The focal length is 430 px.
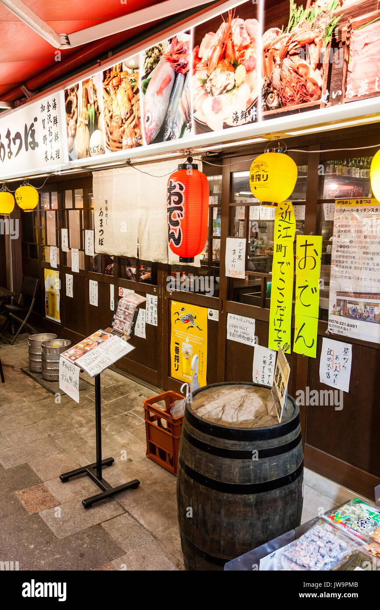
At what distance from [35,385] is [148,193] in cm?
389

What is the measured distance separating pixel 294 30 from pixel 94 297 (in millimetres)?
6393

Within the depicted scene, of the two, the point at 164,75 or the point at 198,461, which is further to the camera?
the point at 164,75

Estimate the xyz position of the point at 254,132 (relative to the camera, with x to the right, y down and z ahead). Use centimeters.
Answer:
(55, -148, 368)

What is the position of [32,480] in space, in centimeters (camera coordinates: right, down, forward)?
(-173, 194, 471)

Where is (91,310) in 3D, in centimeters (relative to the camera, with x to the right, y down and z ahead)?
(-204, 12, 884)

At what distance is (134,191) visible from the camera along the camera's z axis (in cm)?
660

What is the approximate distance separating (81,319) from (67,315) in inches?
26.9

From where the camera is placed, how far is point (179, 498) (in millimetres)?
3119

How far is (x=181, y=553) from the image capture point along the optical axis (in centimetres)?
364

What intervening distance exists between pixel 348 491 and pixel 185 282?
3.44 metres

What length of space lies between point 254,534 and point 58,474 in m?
2.87

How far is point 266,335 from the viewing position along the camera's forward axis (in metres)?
5.13

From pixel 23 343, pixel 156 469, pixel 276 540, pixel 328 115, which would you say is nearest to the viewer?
pixel 276 540

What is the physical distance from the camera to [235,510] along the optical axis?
2742 millimetres

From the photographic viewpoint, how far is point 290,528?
285 centimetres

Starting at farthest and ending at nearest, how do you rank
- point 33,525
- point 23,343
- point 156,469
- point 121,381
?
1. point 23,343
2. point 121,381
3. point 156,469
4. point 33,525

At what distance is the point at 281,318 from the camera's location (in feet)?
15.9

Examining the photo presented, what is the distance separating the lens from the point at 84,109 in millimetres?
5504

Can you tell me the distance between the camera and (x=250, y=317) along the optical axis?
5301 mm

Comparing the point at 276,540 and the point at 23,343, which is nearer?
the point at 276,540

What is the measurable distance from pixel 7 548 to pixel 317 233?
414 centimetres
